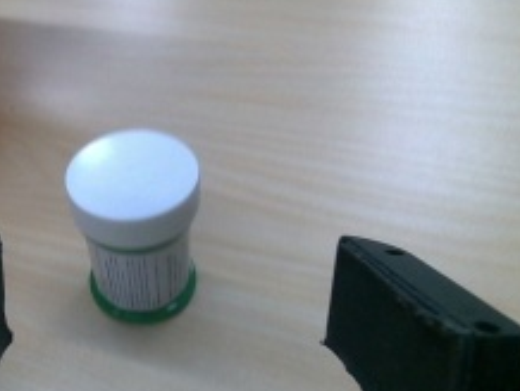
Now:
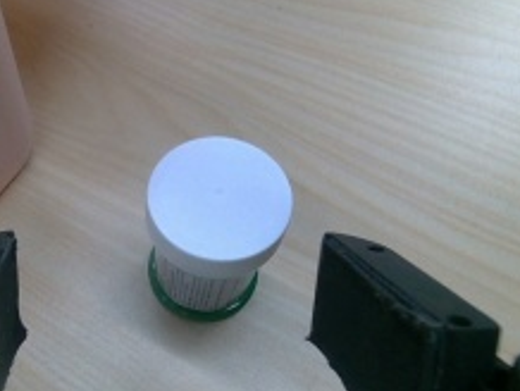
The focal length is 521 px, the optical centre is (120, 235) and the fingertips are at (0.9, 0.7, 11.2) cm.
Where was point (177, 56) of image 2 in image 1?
[94, 119]
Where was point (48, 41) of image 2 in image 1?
out of view
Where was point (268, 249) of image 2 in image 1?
[187, 200]
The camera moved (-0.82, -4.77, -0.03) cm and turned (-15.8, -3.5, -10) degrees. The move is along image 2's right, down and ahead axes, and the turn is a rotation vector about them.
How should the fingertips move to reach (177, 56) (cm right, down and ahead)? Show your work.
In image 1: (94, 119)
Lens distortion: small
With the camera's turn undone = (94, 119) rotated by (15.8, 3.5, 10) degrees = (161, -46)
Parallax in y = -46 - 56 = -102 px
Pixels from centre = -46 - 235 = -281 px
Depth = (focal length · move down - pixels from centre · move ahead) / parallax = (521 · (-4.77) - (-281) · (-0.03)) / (-102) = (-2485.17 - 8.43) / (-102) = -2493.6 / (-102) = 24.4 cm
Right of the camera = (x - centre x) · depth / focal length = (177 - 120) · 24.4 / 521 = 2.7 cm
Down from the camera = (y - centre y) · depth / focal length = (56 - 235) · 24.4 / 521 = -8.4 cm
From the fingertips = (right, down, depth) - fingertips = (2.7, -8.4, 24.4) - (0.9, 0.7, 11.2) = (1.8, -9.1, 13.2) cm
Between the fingers? no
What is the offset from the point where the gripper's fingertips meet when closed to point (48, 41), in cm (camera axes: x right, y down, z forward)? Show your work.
In image 1: out of view, so can't triangulate
Depth by eye ≈ 25.4 cm
Right of the camera = (x - centre x) · depth / focal length = (48 - 120) · 25.4 / 521 = -3.5 cm
Down from the camera = (y - centre y) · depth / focal length = (41 - 235) · 25.4 / 521 = -9.5 cm
From the fingertips = (right, down, depth) - fingertips = (-3.5, -9.5, 25.4) - (0.9, 0.7, 11.2) = (-4.4, -10.2, 14.2) cm
Between the fingers? no
